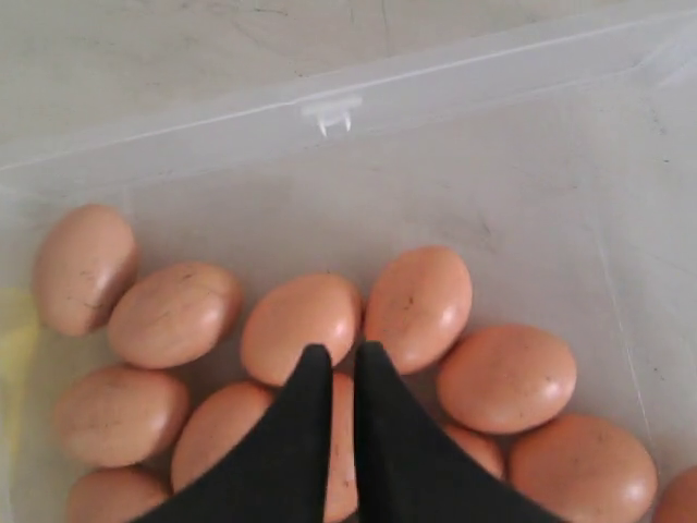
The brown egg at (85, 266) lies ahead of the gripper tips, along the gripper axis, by 4 in.
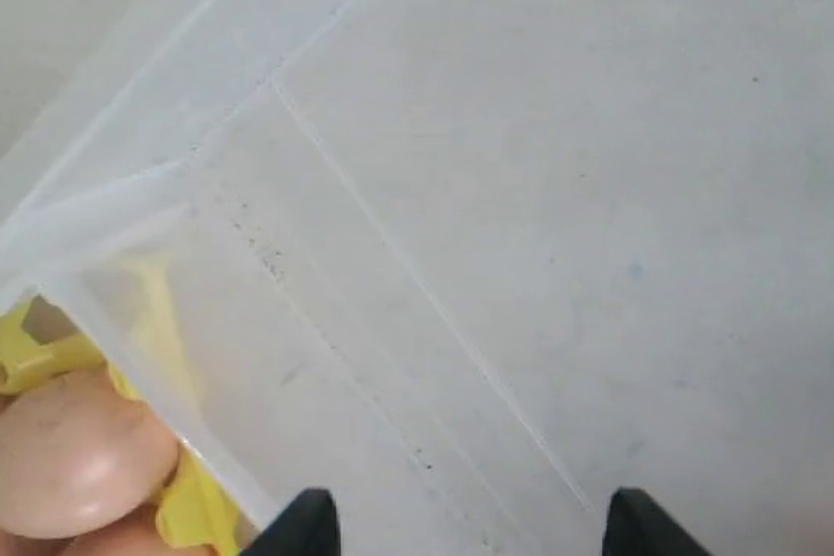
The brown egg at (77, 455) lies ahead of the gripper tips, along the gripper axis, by 3 in.
